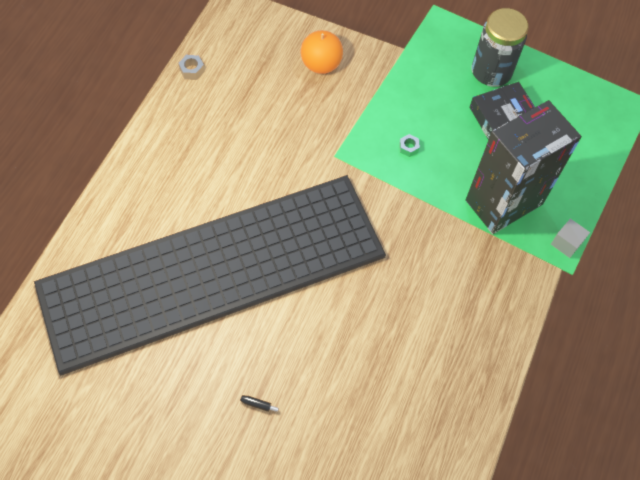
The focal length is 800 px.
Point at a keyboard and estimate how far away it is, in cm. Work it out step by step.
Position in the image: (204, 273)
Opposite edges: (46, 328), (365, 212)
Apparent span = sqrt((365 - 46)^2 + (328 - 212)^2) = 339 px
Physical span: about 43.2 cm
Distance = focal length * physical span / apparent span = 800 * 43.2 / 339 = 101.9 cm
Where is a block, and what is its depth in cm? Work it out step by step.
Position in the image: (570, 238)
Opposite edges: (560, 251), (579, 225)
Apparent span = sqrt((579 - 560)^2 + (251 - 225)^2) = 32 px
Physical span: about 4.2 cm
Distance = focal length * physical span / apparent span = 800 * 4.2 / 32 = 105.0 cm
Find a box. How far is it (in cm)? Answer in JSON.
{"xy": [521, 165], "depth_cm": 92.9}
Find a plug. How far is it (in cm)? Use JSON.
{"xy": [258, 403], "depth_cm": 96.2}
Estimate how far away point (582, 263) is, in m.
1.905
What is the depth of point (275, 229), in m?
1.061
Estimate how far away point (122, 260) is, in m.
1.033
